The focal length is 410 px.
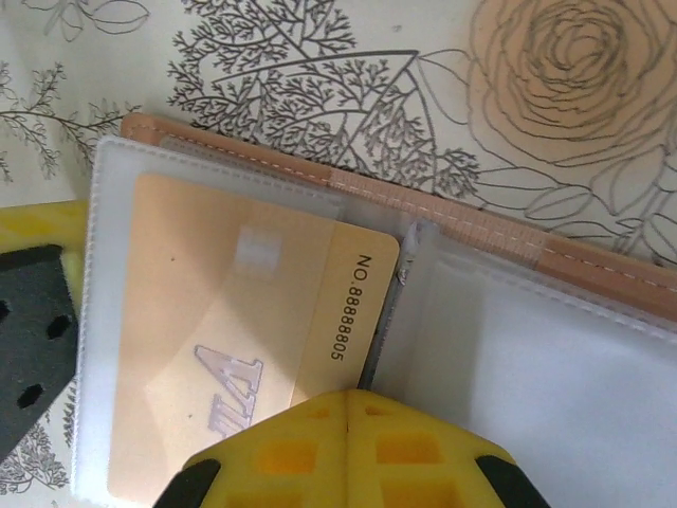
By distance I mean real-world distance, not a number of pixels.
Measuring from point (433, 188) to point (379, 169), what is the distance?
0.012 meters

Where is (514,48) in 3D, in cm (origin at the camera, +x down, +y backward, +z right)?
(-3.7, -7.3, 3.1)

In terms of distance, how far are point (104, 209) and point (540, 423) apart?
0.105 m

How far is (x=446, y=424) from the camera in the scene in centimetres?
7.3

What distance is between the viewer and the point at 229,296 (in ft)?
0.298

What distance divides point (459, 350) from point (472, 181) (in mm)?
33

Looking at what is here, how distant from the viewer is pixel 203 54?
0.099 m

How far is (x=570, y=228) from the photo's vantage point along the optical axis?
75 millimetres

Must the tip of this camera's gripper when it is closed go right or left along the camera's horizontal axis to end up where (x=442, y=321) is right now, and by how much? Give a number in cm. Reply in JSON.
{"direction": "right", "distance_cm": 1.9}

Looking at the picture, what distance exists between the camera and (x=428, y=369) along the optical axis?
85mm

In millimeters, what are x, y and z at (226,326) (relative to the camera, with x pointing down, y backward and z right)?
(16, -93, -26)

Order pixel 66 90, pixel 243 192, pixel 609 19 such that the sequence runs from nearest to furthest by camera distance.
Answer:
pixel 609 19
pixel 243 192
pixel 66 90

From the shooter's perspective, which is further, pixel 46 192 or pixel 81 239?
pixel 46 192

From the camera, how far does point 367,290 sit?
0.279ft

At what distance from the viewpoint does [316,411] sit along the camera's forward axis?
0.262 feet

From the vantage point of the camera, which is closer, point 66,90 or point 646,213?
point 646,213

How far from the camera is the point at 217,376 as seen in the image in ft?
0.317

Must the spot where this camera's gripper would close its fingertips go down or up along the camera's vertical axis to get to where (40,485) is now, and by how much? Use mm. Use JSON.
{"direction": "down", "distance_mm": 59}

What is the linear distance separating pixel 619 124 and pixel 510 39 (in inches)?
0.94

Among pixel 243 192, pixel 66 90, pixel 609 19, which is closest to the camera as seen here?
pixel 609 19

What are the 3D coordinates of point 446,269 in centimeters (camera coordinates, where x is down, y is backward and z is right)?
(0.3, -8.0, 2.0)

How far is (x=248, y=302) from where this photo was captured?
9.0 centimetres

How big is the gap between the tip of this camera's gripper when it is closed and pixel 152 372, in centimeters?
4.8

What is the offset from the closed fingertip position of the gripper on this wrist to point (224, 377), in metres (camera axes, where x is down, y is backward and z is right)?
(-0.007, -0.003, -0.028)

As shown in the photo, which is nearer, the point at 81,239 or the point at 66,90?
the point at 81,239

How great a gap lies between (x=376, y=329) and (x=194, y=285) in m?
0.042

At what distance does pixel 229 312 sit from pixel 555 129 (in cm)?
7.5
